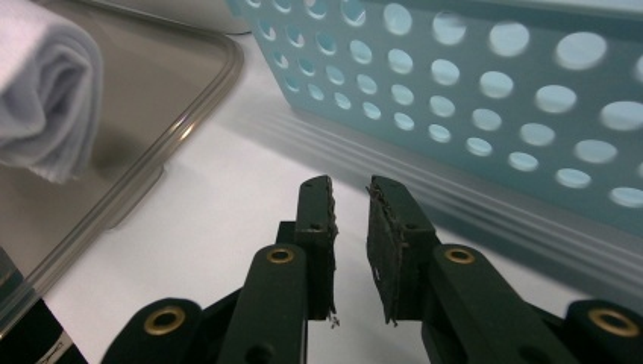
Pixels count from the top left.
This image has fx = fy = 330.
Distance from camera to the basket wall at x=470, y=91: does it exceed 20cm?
no
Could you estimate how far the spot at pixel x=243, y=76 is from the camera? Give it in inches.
The spot at pixel x=243, y=76 sits about 8.2in away.
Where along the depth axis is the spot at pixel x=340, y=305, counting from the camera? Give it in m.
Looks like 0.124m.
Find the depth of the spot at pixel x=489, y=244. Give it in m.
Around 0.123m.
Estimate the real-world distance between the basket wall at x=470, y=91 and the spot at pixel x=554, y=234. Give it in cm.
Straight line: 6.4cm.
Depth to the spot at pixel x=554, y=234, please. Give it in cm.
Roughly 11.9cm from the viewpoint.
